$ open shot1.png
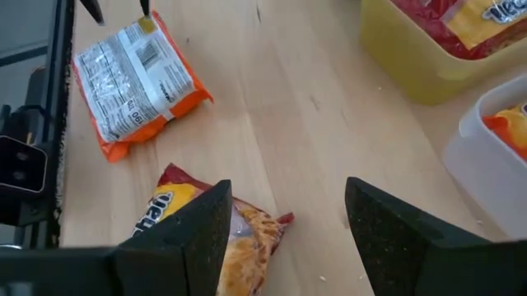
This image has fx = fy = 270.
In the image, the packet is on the left.
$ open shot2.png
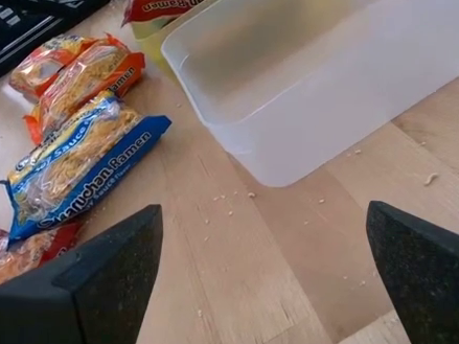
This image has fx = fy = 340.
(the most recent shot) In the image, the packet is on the left.
